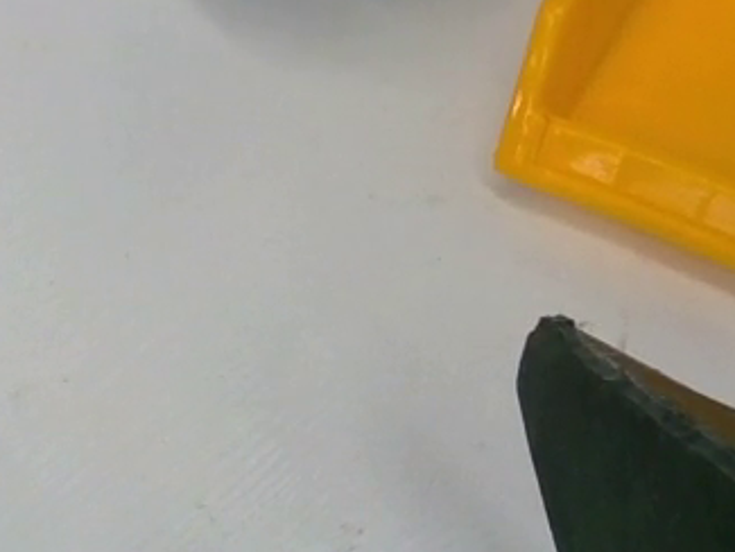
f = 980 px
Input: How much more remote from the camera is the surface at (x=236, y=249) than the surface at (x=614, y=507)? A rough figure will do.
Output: 29 centimetres.
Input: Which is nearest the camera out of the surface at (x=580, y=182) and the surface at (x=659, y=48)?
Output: The surface at (x=580, y=182).
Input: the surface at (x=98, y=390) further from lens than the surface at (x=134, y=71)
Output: No.
